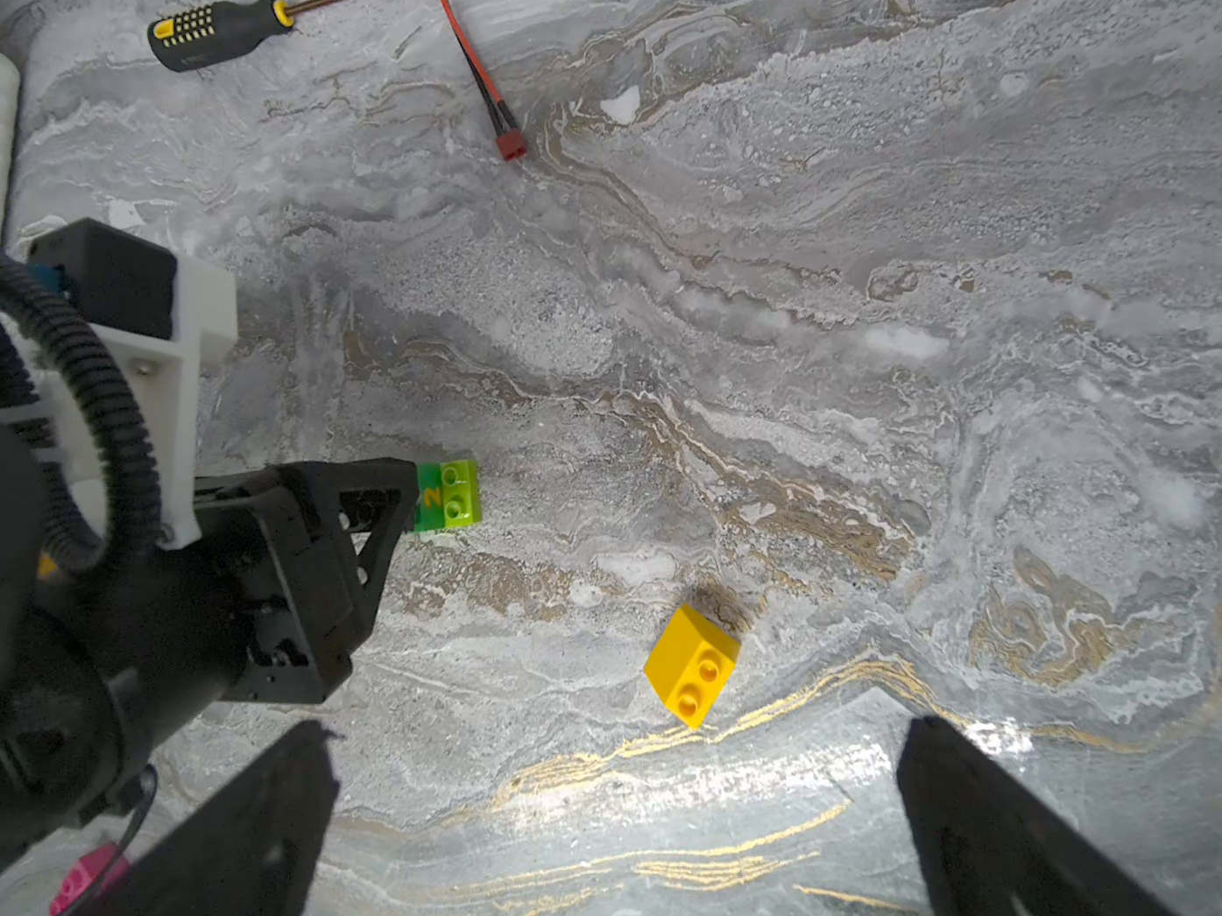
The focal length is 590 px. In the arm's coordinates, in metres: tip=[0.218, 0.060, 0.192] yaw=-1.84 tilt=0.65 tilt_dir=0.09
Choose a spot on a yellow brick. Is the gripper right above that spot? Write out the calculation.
Yellow brick: at (692, 662)
Going straight down, the gripper lands at: (733, 597)
Error right in the image ≈ -0.016 m
Error up in the image ≈ -0.022 m
Image right, in the arm's axes = (cos(yaw), sin(yaw)) = (cos(-1.84), sin(-1.84)) = (-0.266, -0.964)
Image up, in the arm's axes = (-sin(yaw), cos(yaw)) = (0.964, -0.266)
Move = error right × image right + error up × image up = -0.016 × (-0.266, -0.964) + (-0.022) × (0.964, -0.266) = (-0.017, 0.021) m
Target = tip + move = (0.218, 0.060) + (-0.017, 0.021) = (0.201, 0.081) m
Distance to move = √((-0.017)² + 0.021²) = 0.027 m
Lined up (within 0.02 m)? 0.027 ≥ 0.02, so no
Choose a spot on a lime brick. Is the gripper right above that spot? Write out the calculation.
Lime brick: at (459, 491)
Going straight down, the gripper lands at: (733, 597)
Error right in the image ≈ -0.138 m
Error up in the image ≈ 0.045 m
Image right, in the arm's axes = (cos(yaw), sin(yaw)) = (cos(-1.84), sin(-1.84)) = (-0.266, -0.964)
Image up, in the arm's axes = (-sin(yaw), cos(yaw)) = (0.964, -0.266)
Move = error right × image right + error up × image up = -0.138 × (-0.266, -0.964) + 0.045 × (0.964, -0.266) = (0.080, 0.121) m
Target = tip + move = (0.218, 0.060) + (0.080, 0.121) = (0.298, 0.181) m
Distance to move = √(0.080² + 0.121²) = 0.145 m
Lined up (within 0.02 m)? 0.145 ≥ 0.02, so no
